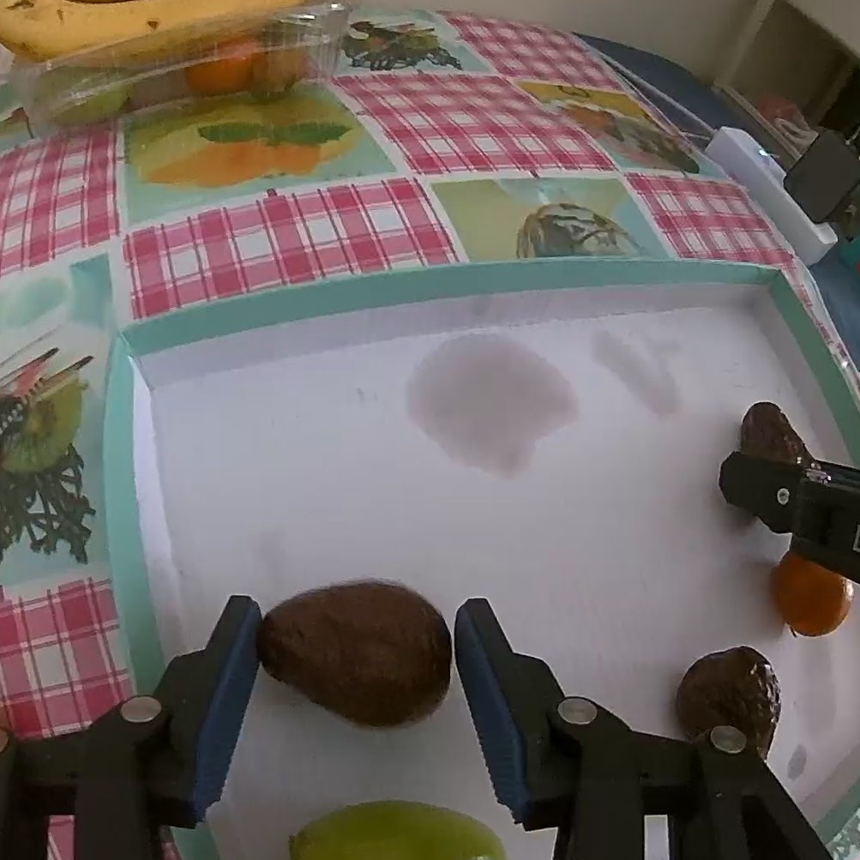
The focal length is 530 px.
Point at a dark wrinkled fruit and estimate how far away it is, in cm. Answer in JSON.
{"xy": [365, 651], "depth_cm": 10.7}
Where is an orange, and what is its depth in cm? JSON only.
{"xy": [798, 585], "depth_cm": 13.2}
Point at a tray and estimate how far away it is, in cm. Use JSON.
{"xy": [274, 457], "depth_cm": 15.2}
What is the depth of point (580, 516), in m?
0.155
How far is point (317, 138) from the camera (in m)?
0.206
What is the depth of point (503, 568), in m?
0.146
